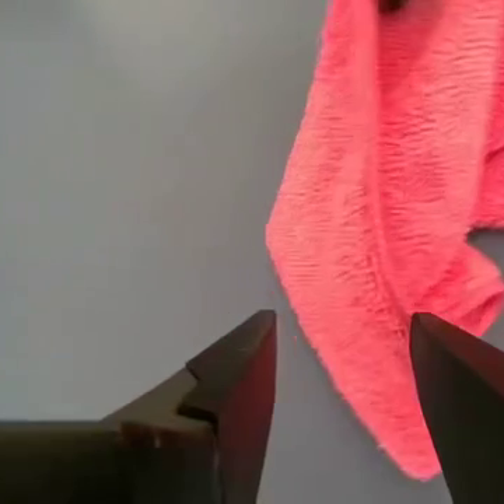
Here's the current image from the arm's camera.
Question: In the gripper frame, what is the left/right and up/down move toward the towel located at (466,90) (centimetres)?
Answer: 4.9 right / 5.4 up

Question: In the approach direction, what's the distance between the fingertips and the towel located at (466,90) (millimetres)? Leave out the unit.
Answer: 72

